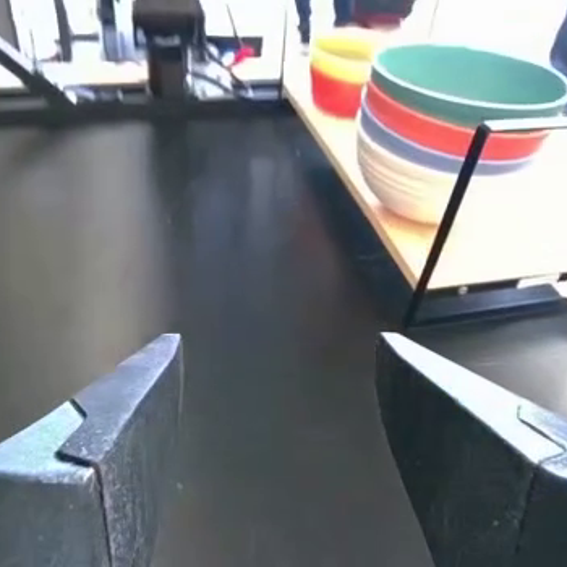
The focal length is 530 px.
The separation between the fingertips and the thin black post @ column 480, row 138 measures 28 cm.
